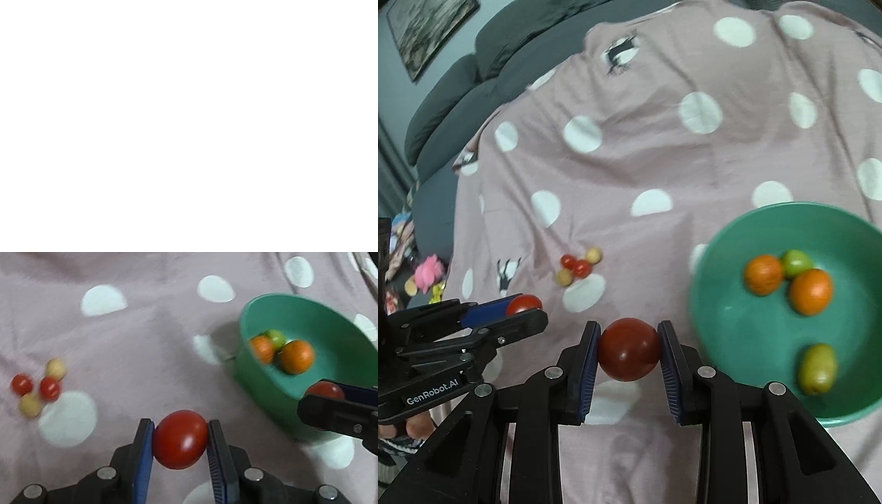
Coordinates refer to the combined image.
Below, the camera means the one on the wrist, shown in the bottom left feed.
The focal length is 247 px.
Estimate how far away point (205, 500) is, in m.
0.194
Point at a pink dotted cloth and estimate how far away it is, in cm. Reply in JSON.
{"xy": [102, 263], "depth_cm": 33.4}
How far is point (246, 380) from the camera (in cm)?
24.3
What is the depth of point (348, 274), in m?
0.448
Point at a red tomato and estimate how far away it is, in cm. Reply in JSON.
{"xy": [181, 441], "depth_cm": 10.6}
